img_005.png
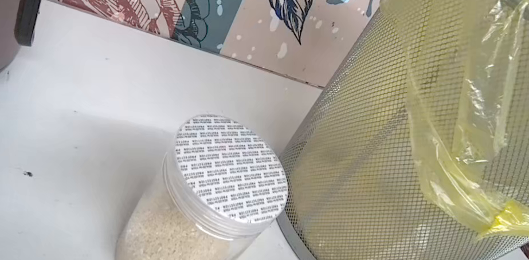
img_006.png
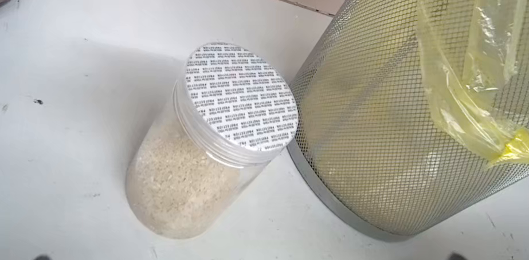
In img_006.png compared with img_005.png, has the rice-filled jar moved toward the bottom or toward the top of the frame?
Toward the top.
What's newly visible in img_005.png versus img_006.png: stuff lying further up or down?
Up.
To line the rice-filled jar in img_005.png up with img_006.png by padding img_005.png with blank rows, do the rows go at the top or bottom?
Bottom.
